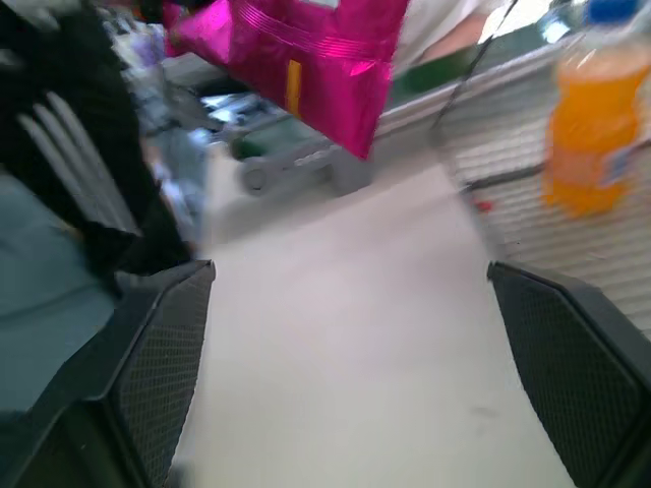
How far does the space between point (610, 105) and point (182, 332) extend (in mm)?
305

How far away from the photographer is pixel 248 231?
452mm

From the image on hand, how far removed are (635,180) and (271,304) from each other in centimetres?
31.4

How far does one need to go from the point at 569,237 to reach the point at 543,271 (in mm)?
254

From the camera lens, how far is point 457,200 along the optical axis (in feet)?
1.20

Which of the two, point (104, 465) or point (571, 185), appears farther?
point (571, 185)

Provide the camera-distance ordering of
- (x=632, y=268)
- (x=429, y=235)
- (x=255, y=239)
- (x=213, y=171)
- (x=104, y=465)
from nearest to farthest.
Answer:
(x=104, y=465)
(x=632, y=268)
(x=429, y=235)
(x=255, y=239)
(x=213, y=171)

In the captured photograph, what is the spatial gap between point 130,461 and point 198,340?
0.03m

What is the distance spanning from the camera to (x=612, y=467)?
61 millimetres

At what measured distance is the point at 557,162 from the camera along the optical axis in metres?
0.31

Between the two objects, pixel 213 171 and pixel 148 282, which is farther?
pixel 213 171

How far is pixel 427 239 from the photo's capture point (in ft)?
1.12

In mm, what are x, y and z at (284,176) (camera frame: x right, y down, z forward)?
(-39, -69, 413)

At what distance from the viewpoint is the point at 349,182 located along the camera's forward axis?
0.44 meters

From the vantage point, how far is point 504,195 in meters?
0.35

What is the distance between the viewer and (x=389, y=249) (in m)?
0.35

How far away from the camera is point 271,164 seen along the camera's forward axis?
40.4cm

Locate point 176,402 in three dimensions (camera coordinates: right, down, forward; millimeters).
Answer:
(-27, 30, 74)

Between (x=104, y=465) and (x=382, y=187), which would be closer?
(x=104, y=465)

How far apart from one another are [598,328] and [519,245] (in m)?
0.26

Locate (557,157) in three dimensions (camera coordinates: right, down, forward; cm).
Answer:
(18.4, -6.7, 31.0)

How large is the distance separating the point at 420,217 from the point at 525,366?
0.943 ft

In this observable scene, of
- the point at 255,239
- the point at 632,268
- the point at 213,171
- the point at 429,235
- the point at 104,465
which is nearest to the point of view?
the point at 104,465
